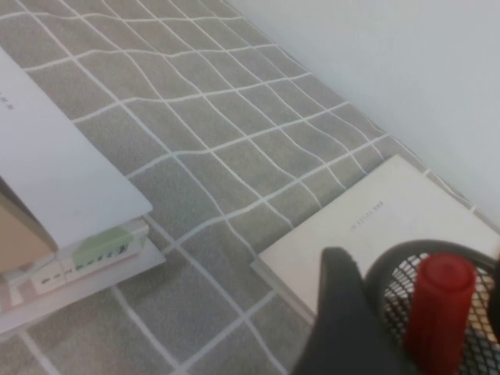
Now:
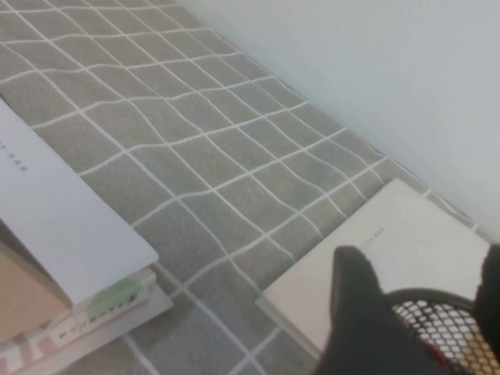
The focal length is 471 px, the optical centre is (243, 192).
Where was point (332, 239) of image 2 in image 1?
[330, 209]
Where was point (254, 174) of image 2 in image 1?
[252, 139]
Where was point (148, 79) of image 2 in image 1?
[146, 34]
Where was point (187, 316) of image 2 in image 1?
[180, 273]
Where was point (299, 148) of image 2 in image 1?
[300, 117]
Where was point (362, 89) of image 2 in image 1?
[367, 62]
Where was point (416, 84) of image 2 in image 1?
[422, 59]
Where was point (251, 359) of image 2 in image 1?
[245, 320]
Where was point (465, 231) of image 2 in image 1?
[463, 211]
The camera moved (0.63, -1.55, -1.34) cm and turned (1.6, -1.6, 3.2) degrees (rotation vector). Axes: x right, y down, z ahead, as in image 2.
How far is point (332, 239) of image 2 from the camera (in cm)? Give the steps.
In image 1: (330, 209)
Lens distortion: small
Without the rotation = (330, 209) rotated by (-1.6, 1.6, -3.2) degrees = (345, 217)
Shift in y = 217 - 239 = -22 px
Pixels from centre = 217 - 192 = 25 px
Depth = (focal length * move down - pixels from centre * move ahead) / shift = (471 * (-1.55) - 25 * (-1.34)) / (-22) = (-730.05 - (-33.5)) / (-22) = -696.55 / (-22) = 31.7 cm
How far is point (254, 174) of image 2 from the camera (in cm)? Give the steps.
In image 1: (252, 139)
Lens distortion: small
Without the rotation = (252, 139) rotated by (-1.6, 1.6, -3.2) degrees = (263, 151)
Shift in y = 151 - 174 = -23 px
Pixels from centre = 151 - 192 = -41 px
Depth = (focal length * move down - pixels from centre * move ahead) / shift = (471 * (-1.55) - (-41) * (-1.34)) / (-23) = (-730.05 - 54.94) / (-23) = -784.99 / (-23) = 34.1 cm
